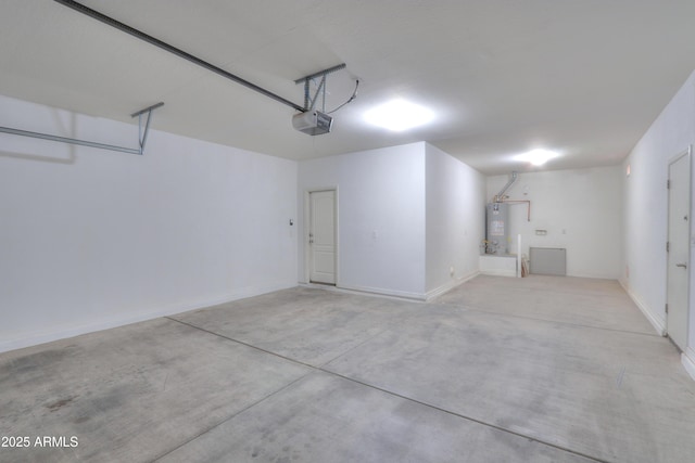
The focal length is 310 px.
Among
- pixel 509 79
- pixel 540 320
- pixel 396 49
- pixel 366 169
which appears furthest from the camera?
pixel 366 169

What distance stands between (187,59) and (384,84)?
5.65 ft

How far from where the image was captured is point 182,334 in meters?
3.82

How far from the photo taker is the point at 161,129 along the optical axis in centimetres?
453

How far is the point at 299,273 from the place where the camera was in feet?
22.5

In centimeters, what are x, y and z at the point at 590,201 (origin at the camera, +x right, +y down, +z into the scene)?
(585, -73, 758)

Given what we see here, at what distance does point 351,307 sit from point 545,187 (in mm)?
6316

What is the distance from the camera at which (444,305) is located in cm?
505

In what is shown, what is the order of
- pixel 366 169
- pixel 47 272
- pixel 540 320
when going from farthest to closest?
pixel 366 169, pixel 540 320, pixel 47 272

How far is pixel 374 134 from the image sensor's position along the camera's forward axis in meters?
4.75

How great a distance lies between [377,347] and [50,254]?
3873 mm

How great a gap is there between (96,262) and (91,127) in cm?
171

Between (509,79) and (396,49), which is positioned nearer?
(396,49)

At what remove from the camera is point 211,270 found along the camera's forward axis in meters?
5.23

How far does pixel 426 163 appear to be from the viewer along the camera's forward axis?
17.2 feet

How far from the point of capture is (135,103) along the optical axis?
355cm

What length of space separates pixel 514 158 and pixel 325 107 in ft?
15.4

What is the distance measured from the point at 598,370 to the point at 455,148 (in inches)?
156

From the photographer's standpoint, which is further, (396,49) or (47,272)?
(47,272)

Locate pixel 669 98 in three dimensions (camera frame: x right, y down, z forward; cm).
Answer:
(345, -143, 337)

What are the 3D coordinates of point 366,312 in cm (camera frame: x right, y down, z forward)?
(28, 122, 469)

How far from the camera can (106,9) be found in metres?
1.99

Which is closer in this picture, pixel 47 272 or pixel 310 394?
pixel 310 394
